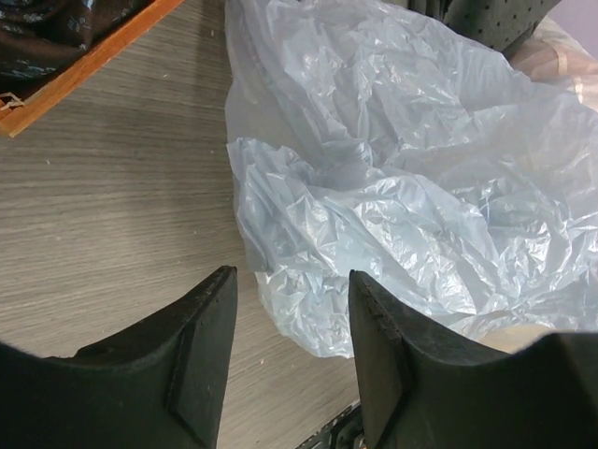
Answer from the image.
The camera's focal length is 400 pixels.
What's the as-the-crow-flies distance from pixel (17,167) to pixel (516,204) (centimetres)? Answer in JSON.
Answer:
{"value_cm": 26.1}
For the log: distance between pixel (79,33) and pixel (503,102) (centimetres)? Answer in JSON.
Answer:
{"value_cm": 24.4}
Depth of pixel (516,204) from the viewer (centimetres)? Answer in JSON.
Answer:
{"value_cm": 23.7}
Is pixel (79,33) located more distant from the camera compared to pixel (584,30)? Answer in JSON.
Answer:
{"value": false}
How distant is pixel (166,242) from pixel (151,123) (centimetres)? Answer in JSON.
Answer:
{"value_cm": 7.2}
